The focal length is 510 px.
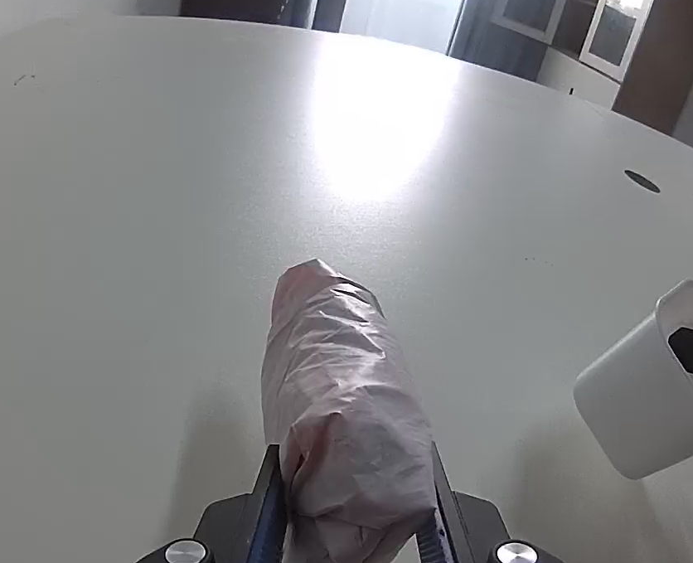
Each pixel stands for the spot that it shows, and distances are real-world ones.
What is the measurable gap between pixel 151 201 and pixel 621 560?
325 millimetres

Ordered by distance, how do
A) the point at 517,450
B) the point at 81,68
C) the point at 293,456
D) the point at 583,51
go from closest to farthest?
the point at 293,456 < the point at 517,450 < the point at 81,68 < the point at 583,51

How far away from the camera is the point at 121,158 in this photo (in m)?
0.35

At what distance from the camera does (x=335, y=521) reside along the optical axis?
0.09m

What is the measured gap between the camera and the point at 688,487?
20.6cm

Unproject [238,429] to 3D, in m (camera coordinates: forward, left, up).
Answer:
(0.188, 0.042, -0.057)

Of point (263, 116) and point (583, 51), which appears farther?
point (583, 51)

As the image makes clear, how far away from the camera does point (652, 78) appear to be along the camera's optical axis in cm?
205.0

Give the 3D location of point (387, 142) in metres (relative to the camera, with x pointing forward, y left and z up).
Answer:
(0.473, -0.039, 0.133)

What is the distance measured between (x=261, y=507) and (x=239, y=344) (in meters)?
0.14

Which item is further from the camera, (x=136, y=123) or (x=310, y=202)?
(x=136, y=123)

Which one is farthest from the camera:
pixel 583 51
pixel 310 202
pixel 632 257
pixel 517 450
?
pixel 583 51

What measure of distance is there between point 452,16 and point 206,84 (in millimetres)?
3250

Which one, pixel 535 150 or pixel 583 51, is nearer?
pixel 535 150

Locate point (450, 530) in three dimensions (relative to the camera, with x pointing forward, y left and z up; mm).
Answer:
(83, -19, -45)

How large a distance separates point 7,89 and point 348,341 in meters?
0.56

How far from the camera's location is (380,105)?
1.868ft

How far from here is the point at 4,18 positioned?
74.6 centimetres

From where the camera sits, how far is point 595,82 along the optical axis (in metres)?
2.30

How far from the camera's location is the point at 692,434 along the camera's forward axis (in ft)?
0.51

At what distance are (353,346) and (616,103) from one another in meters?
2.58

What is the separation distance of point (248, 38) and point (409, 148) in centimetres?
47.1

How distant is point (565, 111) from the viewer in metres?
0.87
